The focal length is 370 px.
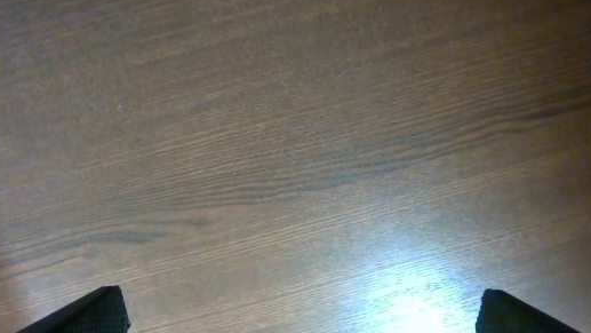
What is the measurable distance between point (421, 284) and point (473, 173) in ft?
0.334

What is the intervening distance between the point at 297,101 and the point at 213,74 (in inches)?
2.70

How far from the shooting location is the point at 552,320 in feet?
0.238

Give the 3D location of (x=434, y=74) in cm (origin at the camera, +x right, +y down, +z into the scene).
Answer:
(11.1, -7.3, 29.4)

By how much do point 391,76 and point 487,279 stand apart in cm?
18.9

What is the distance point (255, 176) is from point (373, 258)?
117 mm

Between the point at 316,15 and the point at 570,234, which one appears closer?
the point at 316,15

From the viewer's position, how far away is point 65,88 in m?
0.286

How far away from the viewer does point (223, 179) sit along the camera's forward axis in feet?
0.970

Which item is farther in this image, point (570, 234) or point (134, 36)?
point (570, 234)

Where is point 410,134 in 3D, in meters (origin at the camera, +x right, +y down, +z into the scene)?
(0.093, -0.026, 0.297)

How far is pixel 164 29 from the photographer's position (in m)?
0.285

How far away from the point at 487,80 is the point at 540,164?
0.083 meters

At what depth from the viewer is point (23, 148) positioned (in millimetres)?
289

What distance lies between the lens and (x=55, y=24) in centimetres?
28.2

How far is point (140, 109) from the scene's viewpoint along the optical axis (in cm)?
28.9

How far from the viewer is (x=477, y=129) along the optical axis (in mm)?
299

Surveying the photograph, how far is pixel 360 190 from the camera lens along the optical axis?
0.299 m

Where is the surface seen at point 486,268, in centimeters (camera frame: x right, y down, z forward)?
(16.1, 8.6, 30.8)

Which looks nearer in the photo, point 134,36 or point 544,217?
point 134,36

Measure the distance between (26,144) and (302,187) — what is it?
218 mm
